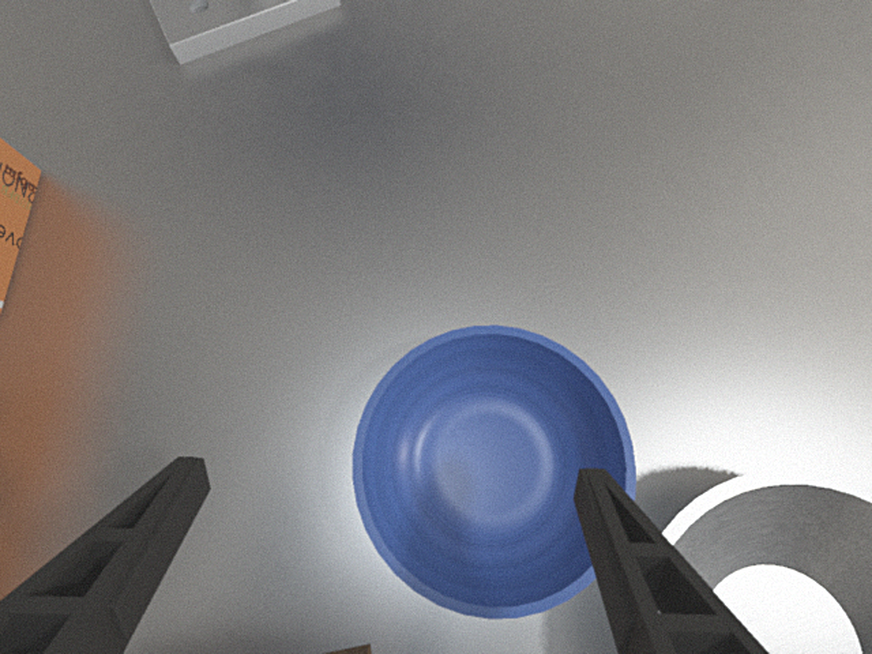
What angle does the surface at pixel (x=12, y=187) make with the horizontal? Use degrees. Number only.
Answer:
90
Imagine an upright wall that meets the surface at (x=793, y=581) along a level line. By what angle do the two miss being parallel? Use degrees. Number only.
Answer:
90
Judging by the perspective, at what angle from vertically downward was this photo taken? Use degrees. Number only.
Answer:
17
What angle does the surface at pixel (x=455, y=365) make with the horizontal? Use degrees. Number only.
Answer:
50
